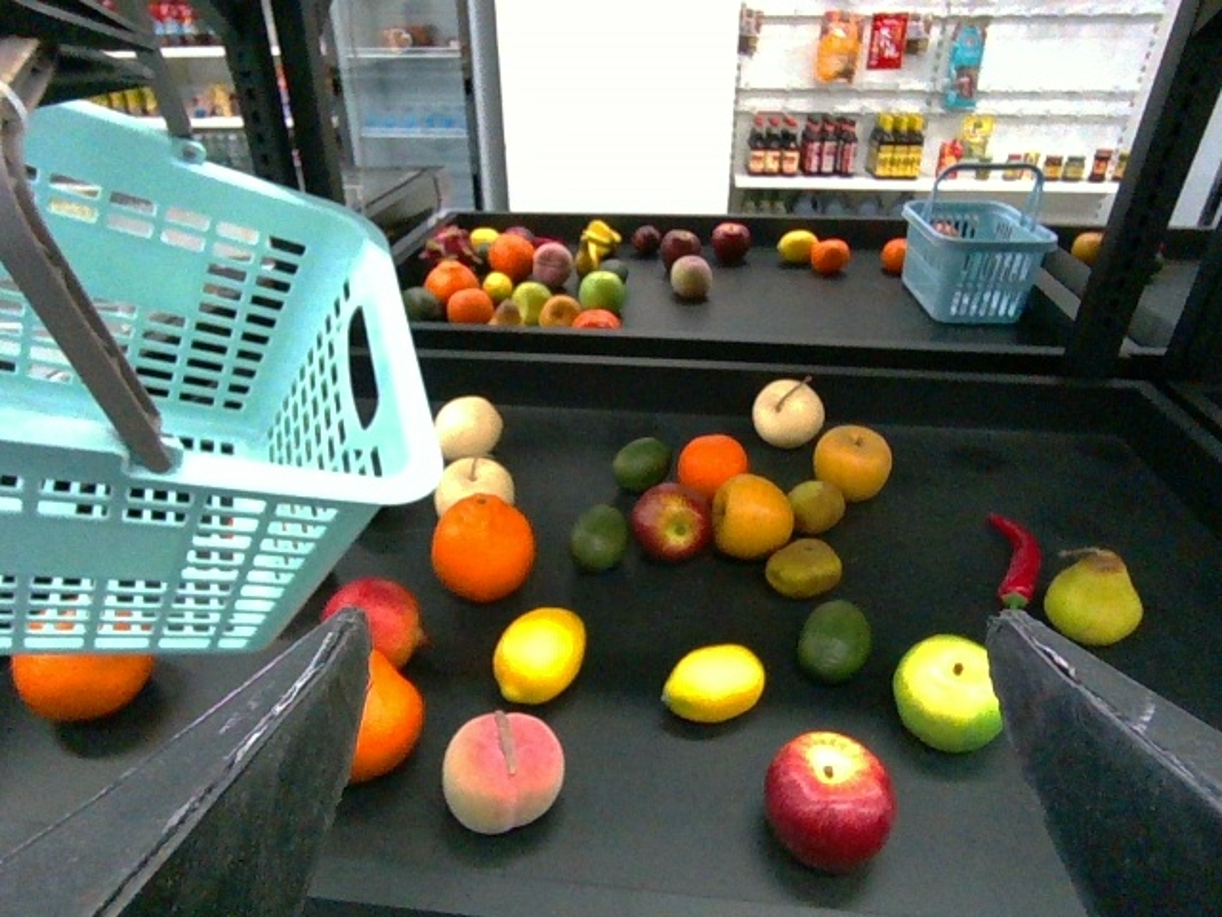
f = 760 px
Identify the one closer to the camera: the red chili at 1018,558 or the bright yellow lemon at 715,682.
Looks like the bright yellow lemon.
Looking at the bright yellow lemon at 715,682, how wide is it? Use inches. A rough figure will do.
About 3 inches, judging by the image.
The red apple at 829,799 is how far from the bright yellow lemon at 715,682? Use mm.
I'd say 139 millimeters.
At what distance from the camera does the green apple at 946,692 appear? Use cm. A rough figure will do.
The depth is 58 centimeters.
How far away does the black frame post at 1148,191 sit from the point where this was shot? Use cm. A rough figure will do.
The depth is 98 centimeters.
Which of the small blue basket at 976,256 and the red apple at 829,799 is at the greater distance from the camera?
The small blue basket, I'd say.
